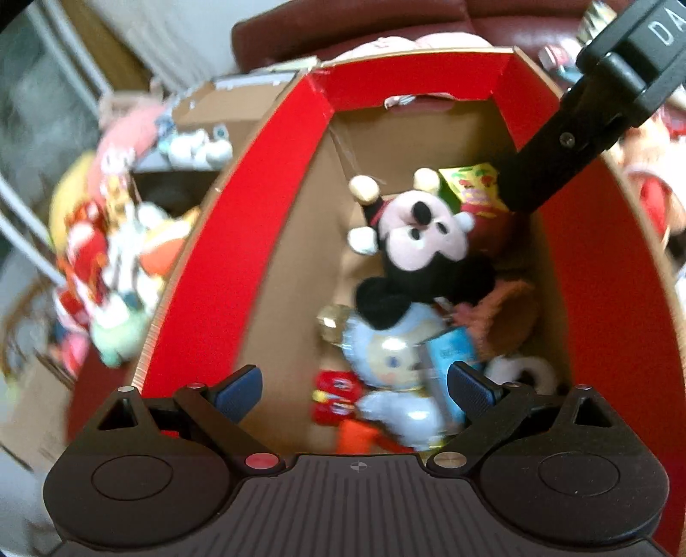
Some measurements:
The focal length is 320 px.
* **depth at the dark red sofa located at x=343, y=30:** 856mm.
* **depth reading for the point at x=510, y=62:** 256mm.
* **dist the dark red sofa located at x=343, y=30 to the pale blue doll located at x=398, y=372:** 1151mm.
